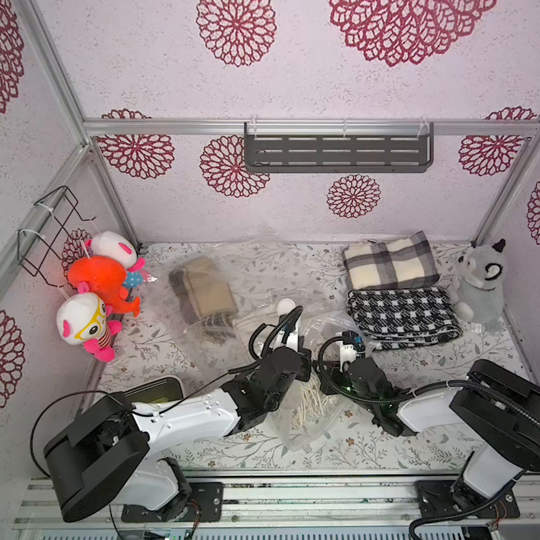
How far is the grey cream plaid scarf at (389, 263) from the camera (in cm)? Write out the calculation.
Real size ≈ 27.2 cm
Edges: (344, 270), (434, 256)
Apparent size = √((434 − 344)² + (270 − 256)²) = 91 px
Focal length ≈ 360 px
Distance = focal length × real size ÷ apparent size = 360 × 27.2 ÷ 91 = 107.6 cm
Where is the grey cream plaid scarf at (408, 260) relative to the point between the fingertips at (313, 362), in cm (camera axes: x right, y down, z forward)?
30.0, -26.1, 19.9
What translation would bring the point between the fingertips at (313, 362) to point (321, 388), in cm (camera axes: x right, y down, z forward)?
1.2, 3.7, -8.9
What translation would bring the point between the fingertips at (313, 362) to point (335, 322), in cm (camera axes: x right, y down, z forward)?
4.5, -10.8, -8.2
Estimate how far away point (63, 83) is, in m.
0.84
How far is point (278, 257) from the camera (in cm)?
120.7
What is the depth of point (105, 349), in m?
0.91
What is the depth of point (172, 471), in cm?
65.8
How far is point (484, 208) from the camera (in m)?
1.17
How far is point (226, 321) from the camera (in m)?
1.01
